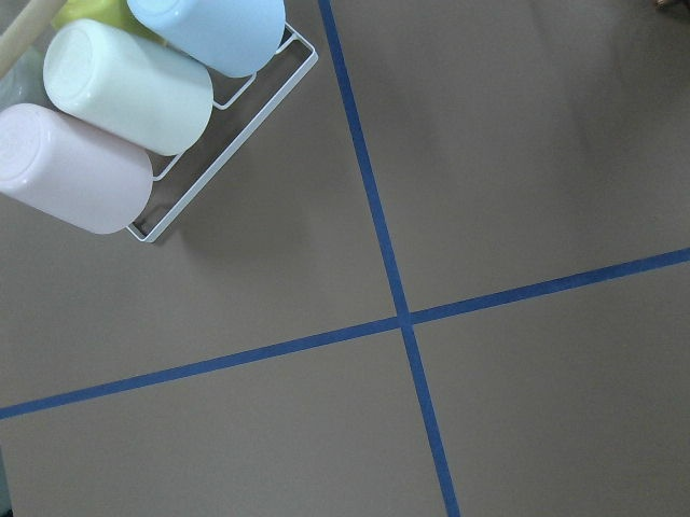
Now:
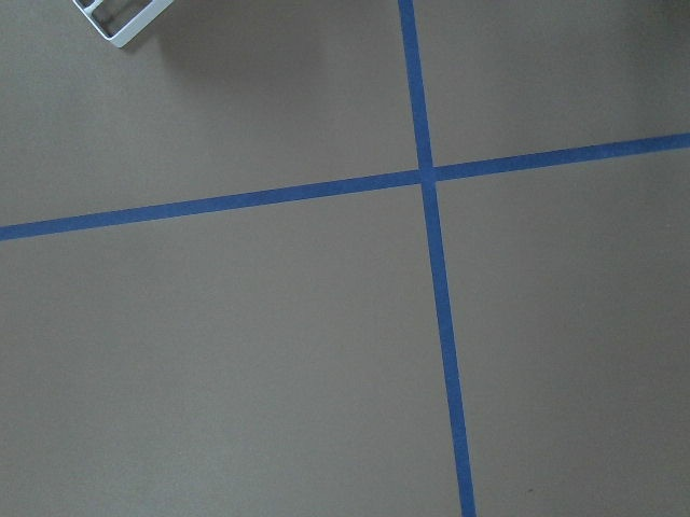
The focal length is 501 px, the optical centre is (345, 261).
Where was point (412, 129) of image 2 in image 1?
[387, 284]
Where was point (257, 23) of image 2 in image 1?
[254, 212]
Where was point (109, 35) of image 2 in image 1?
[143, 234]
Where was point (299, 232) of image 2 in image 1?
[303, 377]
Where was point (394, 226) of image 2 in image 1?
[382, 366]
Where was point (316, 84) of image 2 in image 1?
[305, 255]
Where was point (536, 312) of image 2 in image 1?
[515, 432]
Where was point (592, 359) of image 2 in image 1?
[572, 471]
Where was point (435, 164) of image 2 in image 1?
[410, 310]
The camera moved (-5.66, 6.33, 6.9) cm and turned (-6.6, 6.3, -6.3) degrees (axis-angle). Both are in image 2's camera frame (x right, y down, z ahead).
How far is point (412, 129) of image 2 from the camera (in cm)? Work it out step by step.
Match in image 1: (387, 284)
Lens distortion: small
Without the rotation = (387, 284) rotated by (6.6, -6.3, 6.3) degrees = (332, 228)
Parallax in y = 228 - 129 = 99 px
Pixels from centre = 228 - 261 = -33 px
Depth = (focal length * move down - pixels from centre * move ahead) / parallax = (501 * 6.33 - (-33) * 6.9) / 99 = (3171.33 - (-227.7)) / 99 = 3399.03 / 99 = 34.3 cm
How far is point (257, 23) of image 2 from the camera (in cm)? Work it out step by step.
Match in image 1: (254, 212)
Lens distortion: small
Without the rotation = (254, 212) rotated by (6.6, -6.3, 6.3) degrees = (203, 137)
Parallax in y = 137 - 23 = 114 px
Pixels from centre = 137 - 261 = -124 px
Depth = (focal length * move down - pixels from centre * move ahead) / parallax = (501 * 6.33 - (-124) * 6.9) / 114 = (3171.33 - (-855.6)) / 114 = 4026.93 / 114 = 35.3 cm
